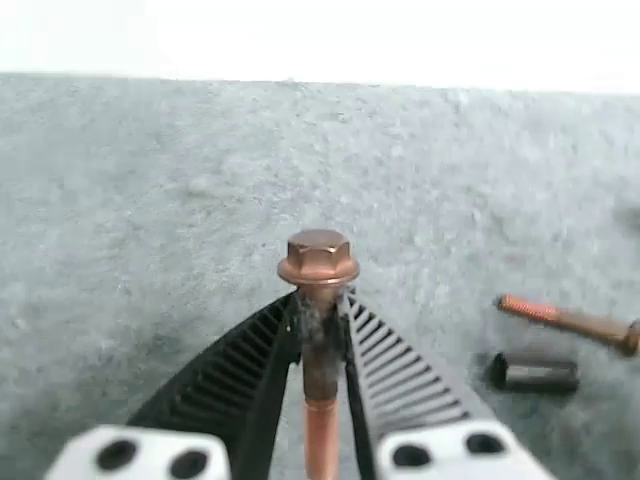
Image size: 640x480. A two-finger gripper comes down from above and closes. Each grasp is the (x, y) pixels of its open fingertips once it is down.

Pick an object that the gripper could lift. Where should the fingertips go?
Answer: [[521, 342], [545, 414]]

